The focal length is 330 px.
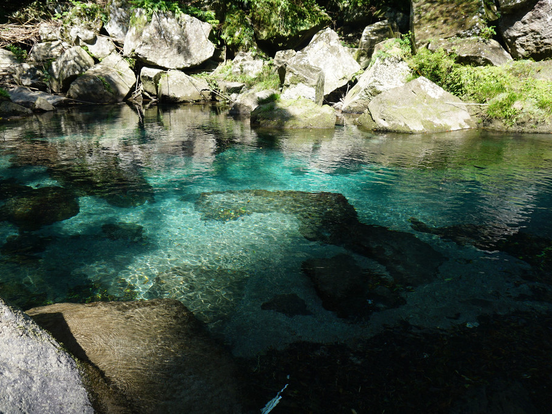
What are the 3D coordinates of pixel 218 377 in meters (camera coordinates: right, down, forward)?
(-0.39, 1.15, 2.24)

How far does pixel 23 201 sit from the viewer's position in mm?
5426

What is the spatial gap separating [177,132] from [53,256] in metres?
8.17

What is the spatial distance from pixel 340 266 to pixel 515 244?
93.0 inches

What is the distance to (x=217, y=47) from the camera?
2140cm

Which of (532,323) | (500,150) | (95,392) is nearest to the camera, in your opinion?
(95,392)

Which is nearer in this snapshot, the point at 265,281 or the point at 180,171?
the point at 265,281

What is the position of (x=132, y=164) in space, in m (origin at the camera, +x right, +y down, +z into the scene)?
(-3.39, -1.00, 7.77)

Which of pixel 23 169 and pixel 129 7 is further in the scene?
pixel 129 7

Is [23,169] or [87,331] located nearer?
[87,331]

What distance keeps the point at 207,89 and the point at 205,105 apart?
1249mm

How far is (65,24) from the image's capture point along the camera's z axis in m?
19.6

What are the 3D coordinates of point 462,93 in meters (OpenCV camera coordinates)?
(7.40, -4.52, 13.57)

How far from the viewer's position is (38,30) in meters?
19.3

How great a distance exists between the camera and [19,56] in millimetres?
18123

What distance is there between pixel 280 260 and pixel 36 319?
2.45 m

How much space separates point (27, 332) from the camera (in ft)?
5.60

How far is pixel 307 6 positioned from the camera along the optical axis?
1997 cm

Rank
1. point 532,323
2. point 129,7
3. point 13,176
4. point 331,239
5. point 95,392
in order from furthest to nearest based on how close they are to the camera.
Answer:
point 129,7 → point 13,176 → point 331,239 → point 532,323 → point 95,392

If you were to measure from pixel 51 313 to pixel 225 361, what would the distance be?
137 centimetres

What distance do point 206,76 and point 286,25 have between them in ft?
18.8

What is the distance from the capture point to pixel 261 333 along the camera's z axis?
2.89 metres

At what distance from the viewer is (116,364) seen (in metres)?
2.13
